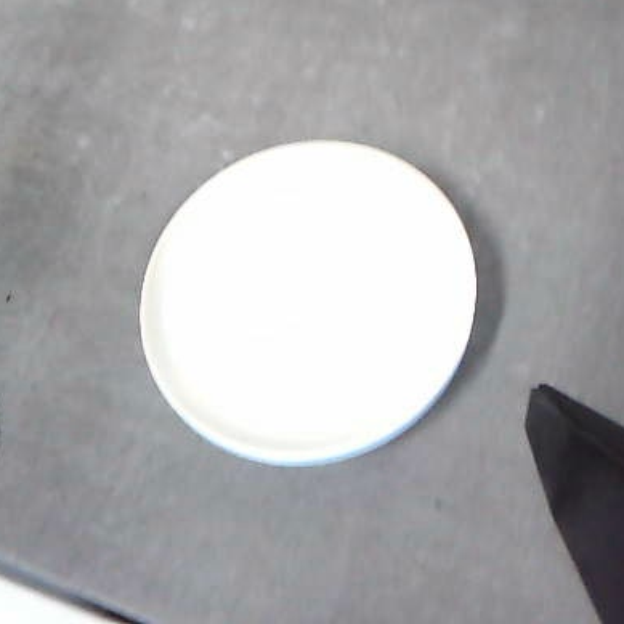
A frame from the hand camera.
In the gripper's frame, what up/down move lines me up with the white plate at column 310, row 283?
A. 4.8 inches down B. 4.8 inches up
A
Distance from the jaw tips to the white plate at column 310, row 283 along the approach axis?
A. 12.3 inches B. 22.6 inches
A
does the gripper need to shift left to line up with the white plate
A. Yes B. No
B
